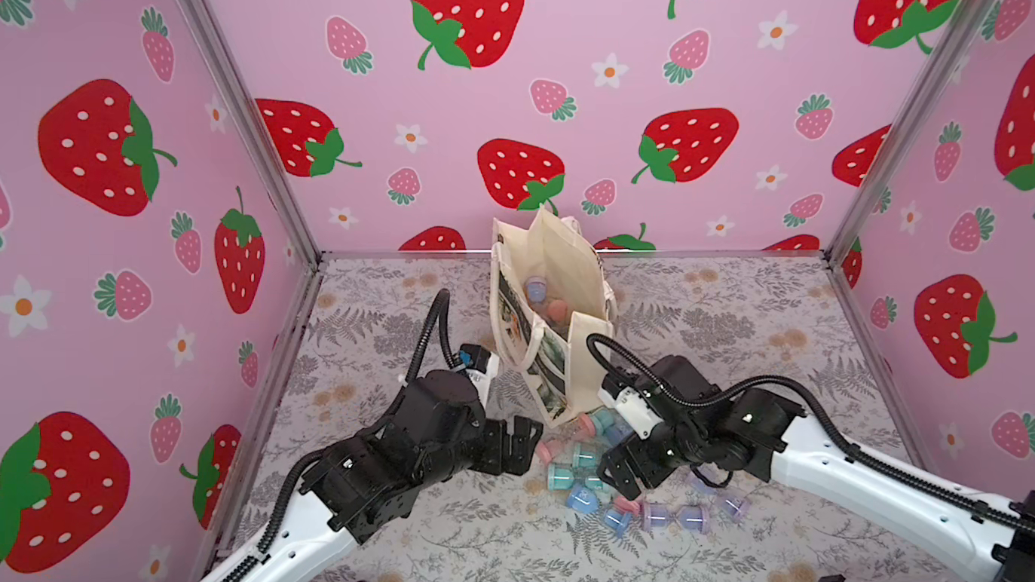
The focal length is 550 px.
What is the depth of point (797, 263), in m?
1.228
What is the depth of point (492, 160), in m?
1.094
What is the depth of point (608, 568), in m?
0.823
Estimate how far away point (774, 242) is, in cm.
126.1
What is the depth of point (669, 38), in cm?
90.9
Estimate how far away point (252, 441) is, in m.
1.002
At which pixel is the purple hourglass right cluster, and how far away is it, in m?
(745, 513), 0.858 m
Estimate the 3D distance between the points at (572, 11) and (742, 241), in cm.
64.3
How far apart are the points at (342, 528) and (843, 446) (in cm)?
45.0
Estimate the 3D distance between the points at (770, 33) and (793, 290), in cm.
52.2
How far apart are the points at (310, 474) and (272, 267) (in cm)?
72.0
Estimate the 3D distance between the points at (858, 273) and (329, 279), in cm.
115.3
